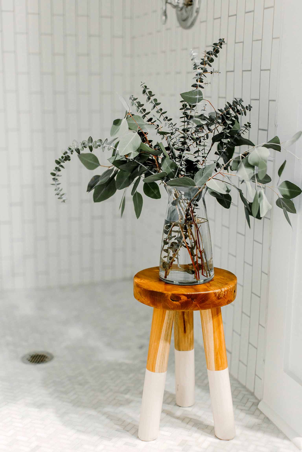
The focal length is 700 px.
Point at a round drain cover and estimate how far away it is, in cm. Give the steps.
Location: (37, 357)
Edge pixels: (22, 359), (53, 356)
Span in pixels = √((53 − 22)² + (359 − 356)²) = 31 px
Physical span ≈ 10.7 cm
Depth = focal length × physical span ÷ span in pixels = 700 × 10.7 ÷ 31 = 241.6 cm
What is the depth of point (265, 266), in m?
2.022
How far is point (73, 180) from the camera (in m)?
3.031
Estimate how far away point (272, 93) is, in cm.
191.6
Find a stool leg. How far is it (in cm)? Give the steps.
Location: (218, 373)
Edge pixels: (210, 309), (226, 439)
Span in pixels = √((226 − 210)² + (439 − 309)²) = 131 px
Physical span ≈ 35.4 cm
Depth = focal length × physical span ÷ span in pixels = 700 × 35.4 ÷ 131 = 189.2 cm
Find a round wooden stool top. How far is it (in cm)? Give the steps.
Location: (184, 293)
Edge pixels: (133, 291), (235, 292)
Span in pixels = √((235 − 133)² + (292 − 291)²) = 102 px
Physical span ≈ 26.6 cm
Depth = focal length × physical span ÷ span in pixels = 700 × 26.6 ÷ 102 = 182.5 cm
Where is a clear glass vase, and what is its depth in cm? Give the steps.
Location: (185, 238)
Edge pixels: (184, 186), (186, 284)
Span in pixels = √((186 − 184)² + (284 − 186)²) = 98 px
Physical span ≈ 25.7 cm
Depth = focal length × physical span ÷ span in pixels = 700 × 25.7 ÷ 98 = 183.6 cm
